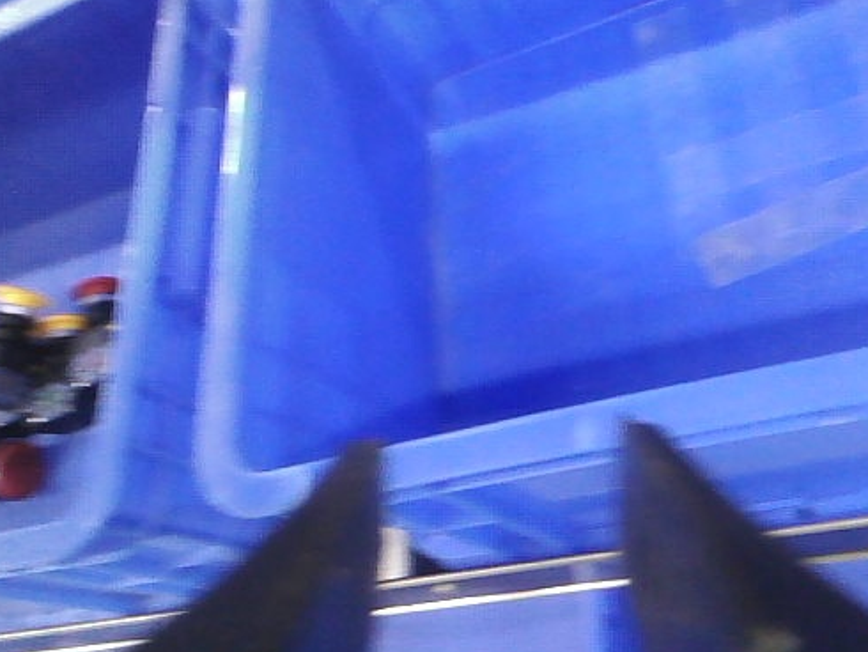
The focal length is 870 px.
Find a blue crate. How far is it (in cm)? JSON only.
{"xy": [672, 140], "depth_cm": 47.7}
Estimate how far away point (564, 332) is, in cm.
45.7
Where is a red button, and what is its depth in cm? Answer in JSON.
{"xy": [11, 472], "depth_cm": 56.3}
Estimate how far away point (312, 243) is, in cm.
39.6
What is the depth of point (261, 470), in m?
0.32
